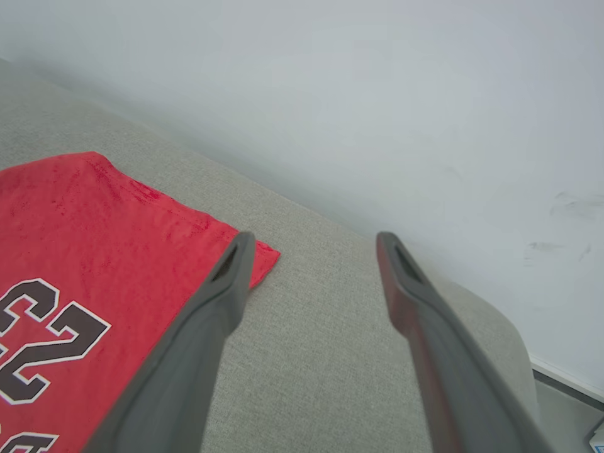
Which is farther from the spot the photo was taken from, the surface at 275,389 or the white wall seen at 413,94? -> The white wall seen at 413,94
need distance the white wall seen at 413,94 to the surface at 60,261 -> 44.8cm
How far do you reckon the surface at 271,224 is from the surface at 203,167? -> 13.5cm
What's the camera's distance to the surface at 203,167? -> 43.6cm
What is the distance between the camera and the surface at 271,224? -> 39.3cm
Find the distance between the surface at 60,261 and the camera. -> 29.6cm
